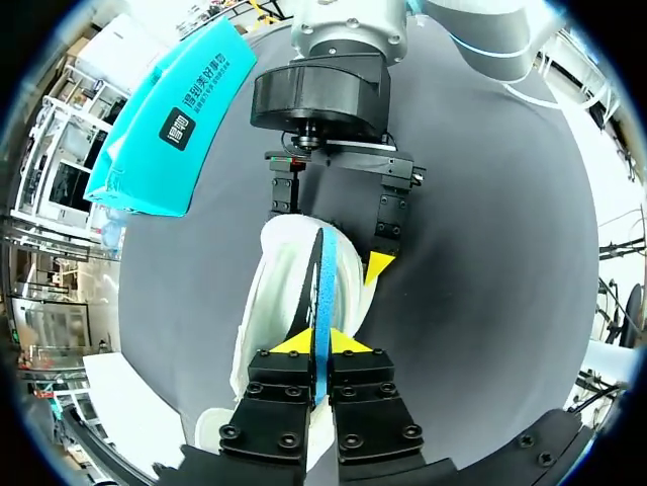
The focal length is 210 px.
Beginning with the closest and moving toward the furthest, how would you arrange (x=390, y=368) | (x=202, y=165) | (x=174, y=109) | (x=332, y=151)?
(x=390, y=368)
(x=332, y=151)
(x=174, y=109)
(x=202, y=165)

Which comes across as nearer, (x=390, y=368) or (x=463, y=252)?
(x=390, y=368)

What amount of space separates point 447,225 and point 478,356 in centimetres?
14.7

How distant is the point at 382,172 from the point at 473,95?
10.32 inches

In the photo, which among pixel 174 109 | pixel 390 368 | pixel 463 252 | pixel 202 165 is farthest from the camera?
pixel 202 165

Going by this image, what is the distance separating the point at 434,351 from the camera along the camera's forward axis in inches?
6.94

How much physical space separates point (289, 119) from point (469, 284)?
0.211 meters

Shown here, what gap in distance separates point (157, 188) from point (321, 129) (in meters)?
0.265

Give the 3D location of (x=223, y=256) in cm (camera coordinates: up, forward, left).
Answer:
(-1.1, 26.0, 12.9)

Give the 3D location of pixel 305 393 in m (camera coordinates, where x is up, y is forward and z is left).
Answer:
(-0.054, 0.067, 0.006)

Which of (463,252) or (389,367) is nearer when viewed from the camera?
(389,367)

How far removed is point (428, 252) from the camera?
0.636 feet

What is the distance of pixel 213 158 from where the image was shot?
0.981 ft

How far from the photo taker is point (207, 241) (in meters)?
0.273

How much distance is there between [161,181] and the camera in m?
0.235

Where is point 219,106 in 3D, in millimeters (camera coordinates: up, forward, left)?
(258, 295, 186)

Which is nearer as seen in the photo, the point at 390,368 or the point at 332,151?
the point at 390,368

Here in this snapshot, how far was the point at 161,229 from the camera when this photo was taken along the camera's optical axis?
0.316 metres

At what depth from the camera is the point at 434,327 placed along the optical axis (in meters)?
0.181

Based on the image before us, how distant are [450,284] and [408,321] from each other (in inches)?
2.20

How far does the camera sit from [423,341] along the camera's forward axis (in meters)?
0.182

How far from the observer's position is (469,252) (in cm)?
18.1

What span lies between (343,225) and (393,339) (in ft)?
0.422
